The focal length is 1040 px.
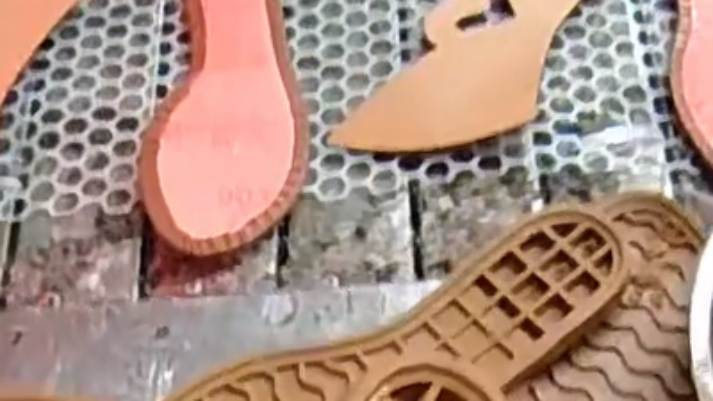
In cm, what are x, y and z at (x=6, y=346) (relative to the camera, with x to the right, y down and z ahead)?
(-15.0, 6.3, 45.8)

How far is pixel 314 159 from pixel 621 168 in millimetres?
155

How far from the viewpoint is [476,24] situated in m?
0.576

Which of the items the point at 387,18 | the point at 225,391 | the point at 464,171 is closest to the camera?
the point at 225,391

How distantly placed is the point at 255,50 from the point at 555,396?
0.260 m

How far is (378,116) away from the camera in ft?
1.802

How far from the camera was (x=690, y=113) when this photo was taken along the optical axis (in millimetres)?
526

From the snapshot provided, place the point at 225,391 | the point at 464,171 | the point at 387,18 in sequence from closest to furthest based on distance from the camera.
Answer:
the point at 225,391
the point at 464,171
the point at 387,18

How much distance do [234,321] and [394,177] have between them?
4.68 inches

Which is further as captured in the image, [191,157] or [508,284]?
[191,157]

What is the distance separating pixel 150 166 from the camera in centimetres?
52.5

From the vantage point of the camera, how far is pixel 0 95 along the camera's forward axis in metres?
0.563

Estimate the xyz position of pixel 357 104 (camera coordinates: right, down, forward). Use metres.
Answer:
(0.001, -0.051, 0.558)

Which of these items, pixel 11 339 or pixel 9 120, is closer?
pixel 11 339

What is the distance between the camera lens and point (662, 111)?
0.542 metres

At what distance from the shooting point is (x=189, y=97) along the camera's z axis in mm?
553

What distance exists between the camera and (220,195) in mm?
513

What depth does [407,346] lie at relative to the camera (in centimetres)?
42.6

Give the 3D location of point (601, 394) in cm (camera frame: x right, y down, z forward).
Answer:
(9.9, 7.8, 41.2)

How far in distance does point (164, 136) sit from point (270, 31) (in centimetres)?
8.7

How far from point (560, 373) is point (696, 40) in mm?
230

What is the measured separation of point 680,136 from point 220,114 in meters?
0.236
